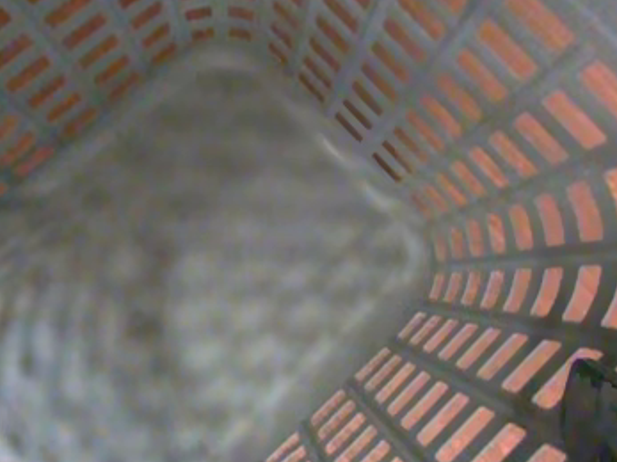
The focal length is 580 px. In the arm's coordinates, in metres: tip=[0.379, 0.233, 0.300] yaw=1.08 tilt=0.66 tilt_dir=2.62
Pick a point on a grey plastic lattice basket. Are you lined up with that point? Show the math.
Grey plastic lattice basket: at (559, 75)
Where the gripper would land if lowered straight down: (268, 332)
Offset right in the picture ≈ 0.095 m
Offset up in the picture ≈ 0.092 m
Picture right, in the arm's axes = (cos(yaw), sin(yaw)) = (cos(1.08), sin(1.08)) = (0.471, 0.882)
Picture up, in the arm's axes = (-sin(yaw), cos(yaw)) = (-0.882, 0.471)
Move = offset right * picture right + offset up * picture up = 0.095 * (0.471, 0.882) + 0.092 * (-0.882, 0.471) = (-0.036, 0.127) m
Target = tip + move = (0.379, 0.233) + (-0.036, 0.127) = (0.343, 0.360) m
Distance to move = sqrt((-0.036)^2 + 0.127^2) = 0.132 m
Lined up (within 0.02 m)? 0.132 >= 0.02, so no
